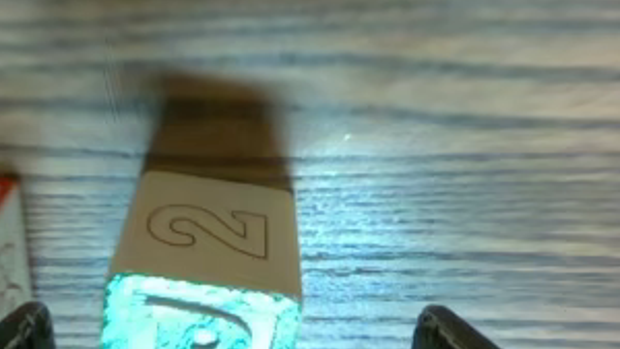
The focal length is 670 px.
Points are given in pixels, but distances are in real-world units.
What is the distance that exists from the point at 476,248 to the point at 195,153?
57 mm

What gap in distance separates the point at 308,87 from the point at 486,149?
0.113 ft

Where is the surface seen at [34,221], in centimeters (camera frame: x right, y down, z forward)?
(-5.5, 1.0, 12.9)

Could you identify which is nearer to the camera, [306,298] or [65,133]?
[65,133]

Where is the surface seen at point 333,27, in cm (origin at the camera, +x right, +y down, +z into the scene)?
(0.4, -2.5, 11.3)

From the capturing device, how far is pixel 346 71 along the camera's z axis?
117mm

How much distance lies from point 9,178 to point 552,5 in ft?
0.335

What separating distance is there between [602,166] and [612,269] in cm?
2.4

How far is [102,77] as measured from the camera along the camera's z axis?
0.115 m

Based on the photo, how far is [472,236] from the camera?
0.443 ft

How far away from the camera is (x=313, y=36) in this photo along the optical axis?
113mm

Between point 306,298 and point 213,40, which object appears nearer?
point 213,40

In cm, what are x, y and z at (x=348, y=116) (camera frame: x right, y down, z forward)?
(0.7, -1.1, 12.1)

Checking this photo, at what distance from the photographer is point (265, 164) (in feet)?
0.410

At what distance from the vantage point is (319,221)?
5.19 inches

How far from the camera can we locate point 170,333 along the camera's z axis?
10.5 cm

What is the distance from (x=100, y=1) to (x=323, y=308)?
0.249ft

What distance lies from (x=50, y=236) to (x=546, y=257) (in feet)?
0.319

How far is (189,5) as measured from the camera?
109 millimetres

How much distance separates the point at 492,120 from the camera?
0.405ft
